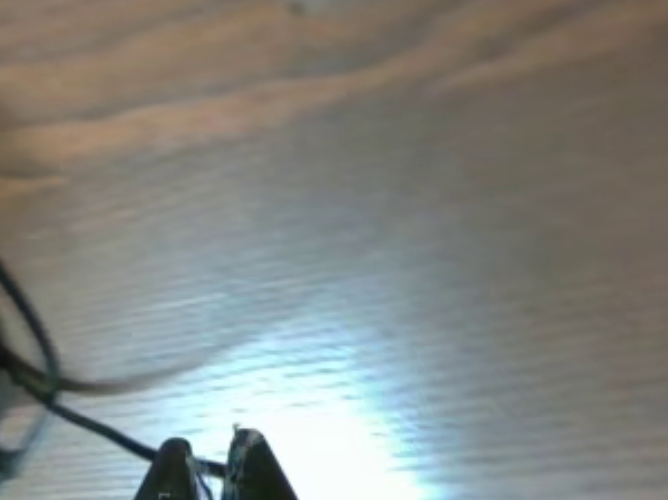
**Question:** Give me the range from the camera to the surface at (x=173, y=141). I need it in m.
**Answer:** 0.265 m

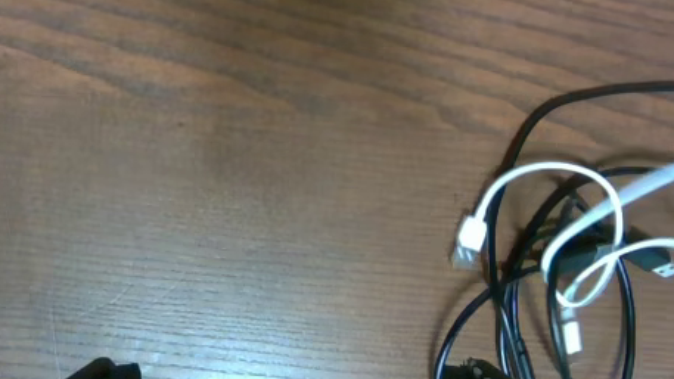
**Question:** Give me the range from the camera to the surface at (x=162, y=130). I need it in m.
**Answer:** 0.236 m

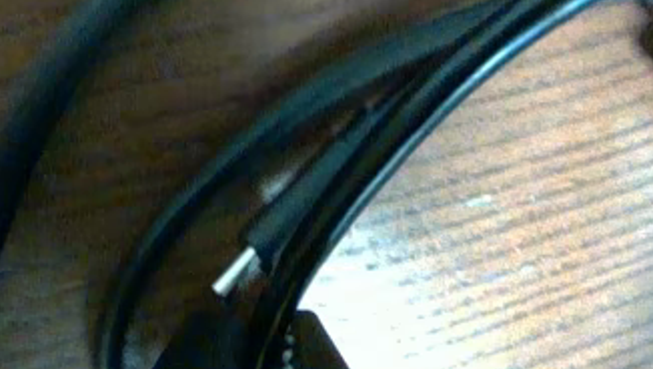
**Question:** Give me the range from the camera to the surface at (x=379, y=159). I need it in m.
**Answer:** 0.091 m

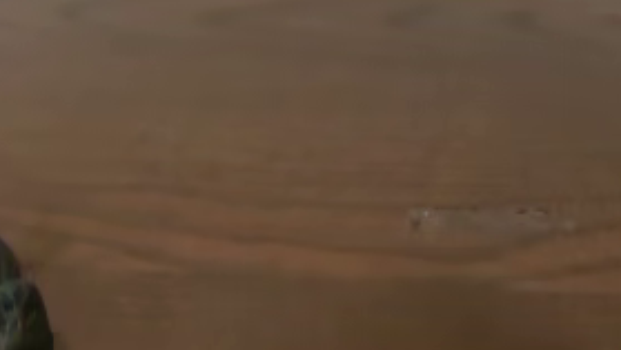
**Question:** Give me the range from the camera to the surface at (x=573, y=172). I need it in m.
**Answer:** 0.383 m

